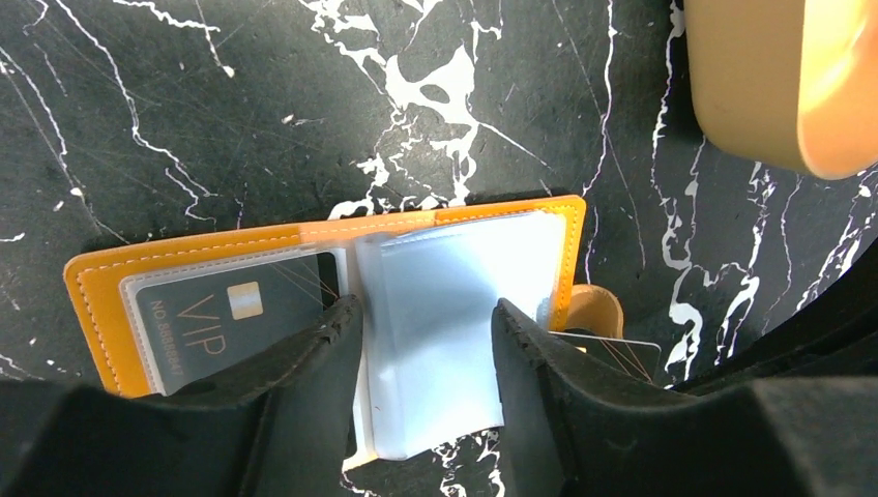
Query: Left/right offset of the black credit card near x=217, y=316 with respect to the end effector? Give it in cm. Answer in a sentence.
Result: I need to move sideways to line up with the black credit card near x=217, y=316, and the move is 5.7 centimeters left.
